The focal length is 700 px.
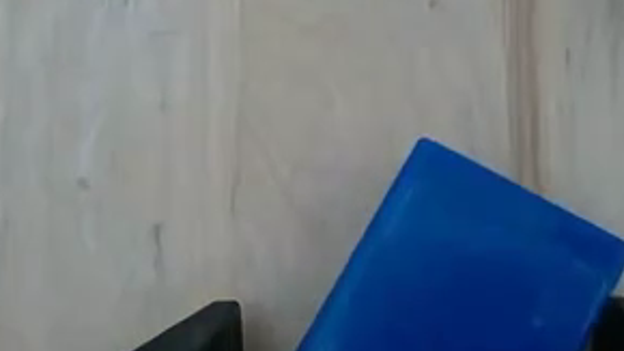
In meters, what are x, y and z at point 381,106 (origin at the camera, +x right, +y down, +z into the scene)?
(0.011, -0.011, 0.114)

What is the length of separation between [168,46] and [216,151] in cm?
2.0

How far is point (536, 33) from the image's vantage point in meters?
0.11

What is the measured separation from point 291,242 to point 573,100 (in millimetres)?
51

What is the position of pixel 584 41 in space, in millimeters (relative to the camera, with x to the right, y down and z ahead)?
(44, -22, 112)

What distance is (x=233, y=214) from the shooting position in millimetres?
114

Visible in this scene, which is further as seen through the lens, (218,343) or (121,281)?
(121,281)

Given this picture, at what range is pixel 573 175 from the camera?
0.11 m

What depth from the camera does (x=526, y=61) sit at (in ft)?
0.37

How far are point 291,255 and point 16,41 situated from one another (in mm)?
60

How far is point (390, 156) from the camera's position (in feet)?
0.37

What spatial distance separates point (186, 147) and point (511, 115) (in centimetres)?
5.3

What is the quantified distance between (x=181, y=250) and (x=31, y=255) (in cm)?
2.5

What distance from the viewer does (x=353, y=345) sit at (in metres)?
0.09

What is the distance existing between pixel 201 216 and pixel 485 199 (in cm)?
4.6

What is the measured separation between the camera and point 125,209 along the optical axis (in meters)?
0.12

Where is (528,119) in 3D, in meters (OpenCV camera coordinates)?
(0.035, -0.009, 0.111)

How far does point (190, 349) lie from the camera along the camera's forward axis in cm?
8.7

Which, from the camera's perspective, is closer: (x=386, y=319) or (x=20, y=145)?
(x=386, y=319)

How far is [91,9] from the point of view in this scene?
0.12 meters

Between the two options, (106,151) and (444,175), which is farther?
(106,151)
